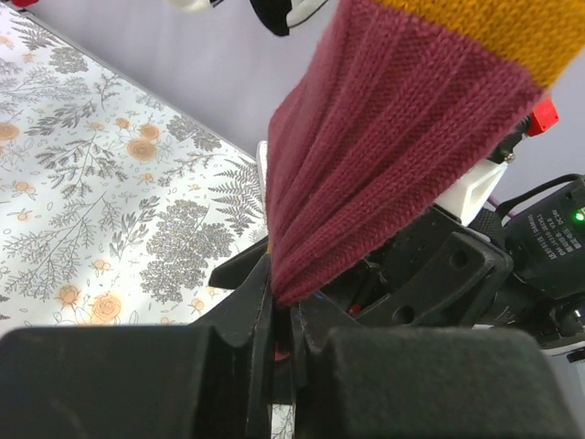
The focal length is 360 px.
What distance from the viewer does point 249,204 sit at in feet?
1.787

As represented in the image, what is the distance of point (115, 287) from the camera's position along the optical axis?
1.283 feet

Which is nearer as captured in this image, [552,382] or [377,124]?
[552,382]

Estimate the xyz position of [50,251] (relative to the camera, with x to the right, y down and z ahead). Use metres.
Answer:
(-0.252, 0.031, 0.381)

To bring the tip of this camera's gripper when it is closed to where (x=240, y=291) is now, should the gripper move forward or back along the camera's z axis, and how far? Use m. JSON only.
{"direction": "back", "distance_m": 0.047}

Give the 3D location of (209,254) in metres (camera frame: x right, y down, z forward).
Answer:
(-0.098, 0.041, 0.467)

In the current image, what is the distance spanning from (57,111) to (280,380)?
50.6cm

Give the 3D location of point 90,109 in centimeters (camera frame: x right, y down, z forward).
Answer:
(-28.2, -16.4, 51.4)

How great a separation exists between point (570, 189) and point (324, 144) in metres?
0.187

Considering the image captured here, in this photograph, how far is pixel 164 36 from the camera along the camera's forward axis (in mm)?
555

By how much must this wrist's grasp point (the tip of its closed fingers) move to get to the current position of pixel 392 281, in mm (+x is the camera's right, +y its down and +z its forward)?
(60, 14, 47)

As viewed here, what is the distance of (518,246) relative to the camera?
21.4 cm

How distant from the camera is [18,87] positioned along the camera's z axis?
481 mm

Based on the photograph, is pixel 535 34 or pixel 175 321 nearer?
pixel 535 34

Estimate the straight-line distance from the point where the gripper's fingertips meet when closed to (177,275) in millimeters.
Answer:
313

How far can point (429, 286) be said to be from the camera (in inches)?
6.06

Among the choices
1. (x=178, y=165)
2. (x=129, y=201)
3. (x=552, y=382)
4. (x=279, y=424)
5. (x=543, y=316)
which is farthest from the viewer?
(x=178, y=165)

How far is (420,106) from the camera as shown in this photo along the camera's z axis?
72mm

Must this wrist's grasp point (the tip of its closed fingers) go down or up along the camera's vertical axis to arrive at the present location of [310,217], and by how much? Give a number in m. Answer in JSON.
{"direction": "up", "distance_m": 0.019}

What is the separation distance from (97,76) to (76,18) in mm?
116

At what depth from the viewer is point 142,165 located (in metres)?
0.499

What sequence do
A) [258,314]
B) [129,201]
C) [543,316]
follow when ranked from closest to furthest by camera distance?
[258,314] < [543,316] < [129,201]

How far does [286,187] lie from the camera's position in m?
0.098

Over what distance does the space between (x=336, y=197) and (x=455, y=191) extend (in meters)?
0.124

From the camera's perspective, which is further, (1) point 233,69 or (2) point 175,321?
(1) point 233,69

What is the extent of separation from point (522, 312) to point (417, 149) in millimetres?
229

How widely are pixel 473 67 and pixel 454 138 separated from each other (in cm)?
1.3
